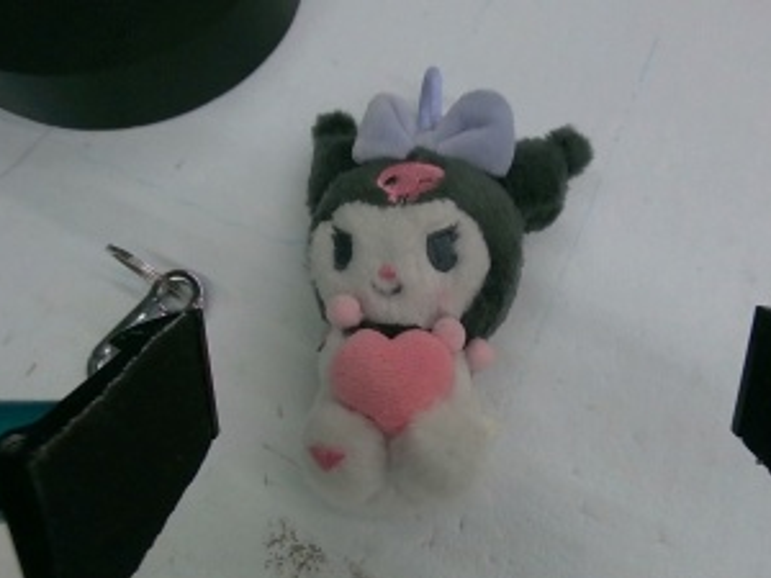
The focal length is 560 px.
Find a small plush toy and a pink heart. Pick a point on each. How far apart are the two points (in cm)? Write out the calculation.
Small plush toy: at (430, 191), depth ≈ 15.2 cm
Pink heart: at (391, 373), depth ≈ 13.2 cm
Gap in the image plane ≈ 4.8 cm
Depth gap = 15.2 − 13.2 = 2.0 cm
Total distance = √(gap in the image plane² + depth gap²) = √(4.8² + 2.0²) = 5.2 cm
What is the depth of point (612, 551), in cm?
16.8
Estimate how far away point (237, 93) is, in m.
0.224
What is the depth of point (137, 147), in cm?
21.5
